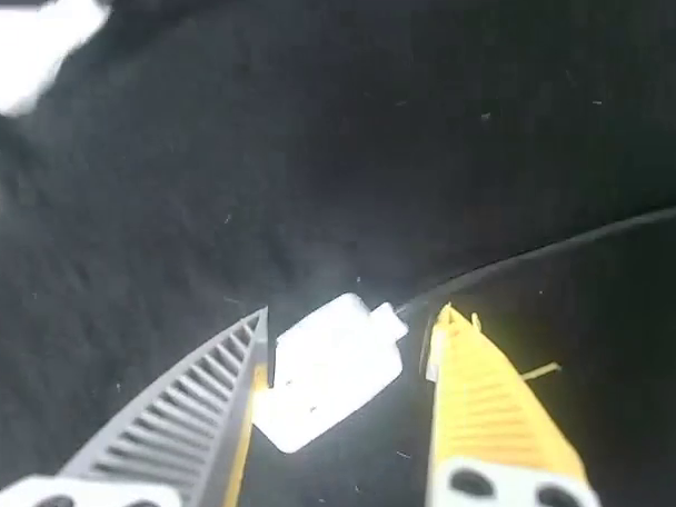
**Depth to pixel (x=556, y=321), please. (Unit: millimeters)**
~173 mm.

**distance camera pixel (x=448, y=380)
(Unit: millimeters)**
~102 mm.

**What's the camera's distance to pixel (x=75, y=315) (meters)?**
~0.170 m.

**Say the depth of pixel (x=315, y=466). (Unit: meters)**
~0.188 m.

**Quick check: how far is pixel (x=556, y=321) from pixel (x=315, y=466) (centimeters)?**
~10.0 cm.

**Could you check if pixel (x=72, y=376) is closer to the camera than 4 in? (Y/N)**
N.

